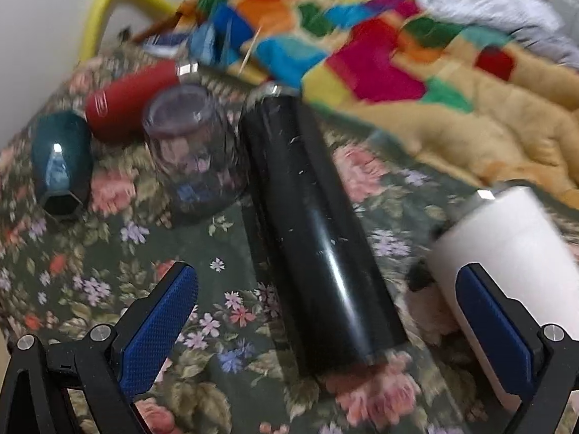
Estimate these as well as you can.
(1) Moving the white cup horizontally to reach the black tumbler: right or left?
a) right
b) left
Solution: b
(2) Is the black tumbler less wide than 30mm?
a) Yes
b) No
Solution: b
